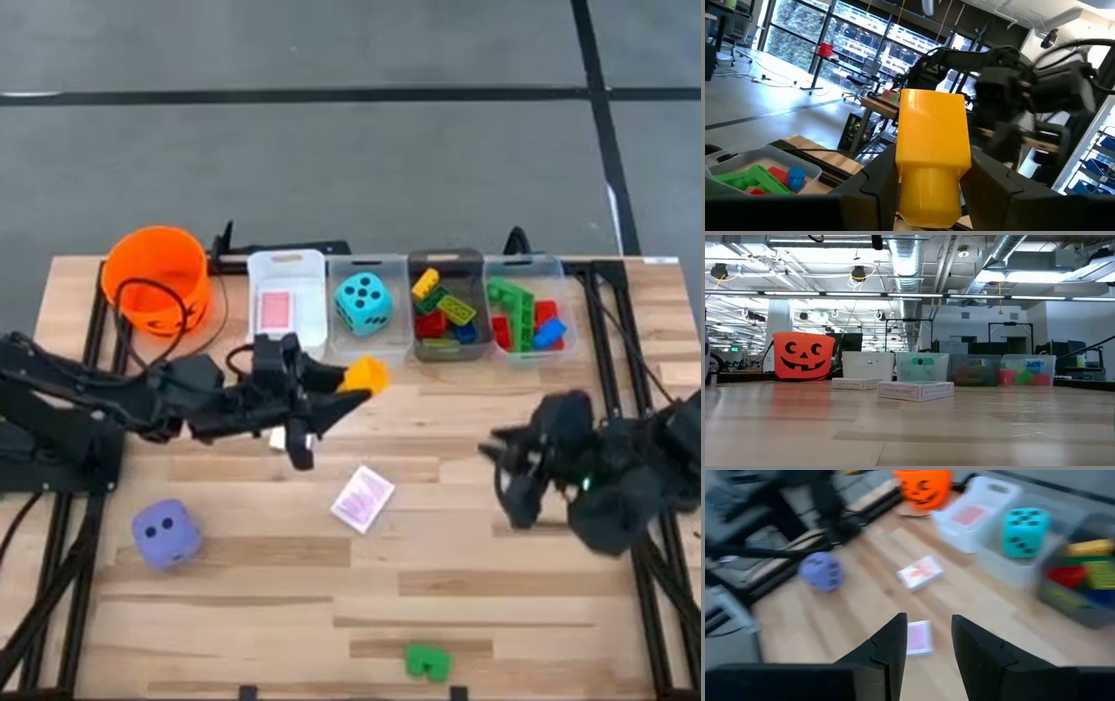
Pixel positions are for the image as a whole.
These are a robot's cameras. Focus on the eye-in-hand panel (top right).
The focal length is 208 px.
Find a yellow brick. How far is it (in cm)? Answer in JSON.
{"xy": [933, 141], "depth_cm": 8.7}
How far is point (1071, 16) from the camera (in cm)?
319.2
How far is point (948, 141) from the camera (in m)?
0.087
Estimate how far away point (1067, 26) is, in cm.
354.4
